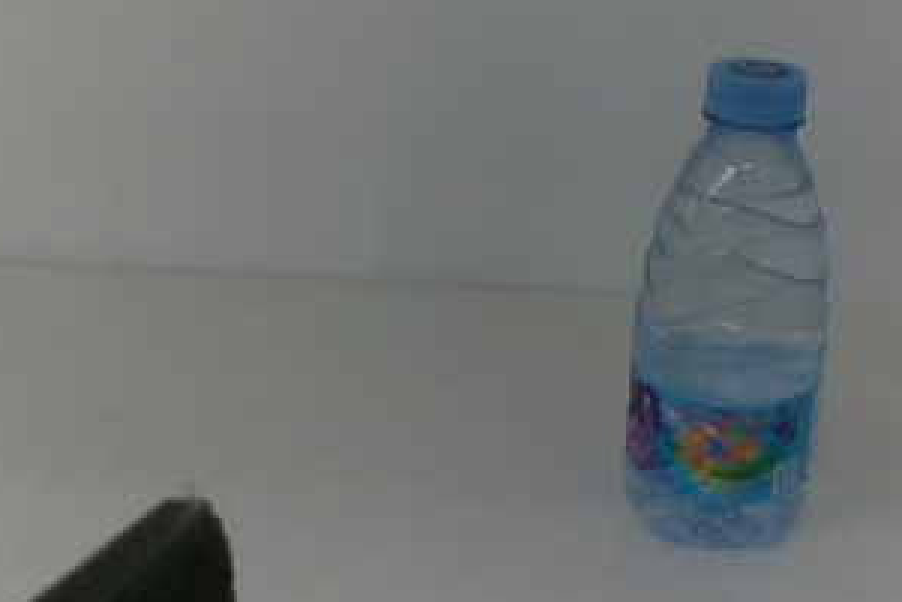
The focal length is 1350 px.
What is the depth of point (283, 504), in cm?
49.2
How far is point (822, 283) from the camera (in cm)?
45.3
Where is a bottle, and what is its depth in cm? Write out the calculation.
Pixel: (729, 330)
Edges: (712, 547), (754, 61)
Size in the image = sqrt((754 - 712)^2 + (547 - 61)^2) = 488 px
Actual size: about 16.6 cm
Distance from the camera = focal length * actual size / size in the image = 1350 * 16.6 / 488 = 45.9 cm
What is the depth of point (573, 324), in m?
0.641
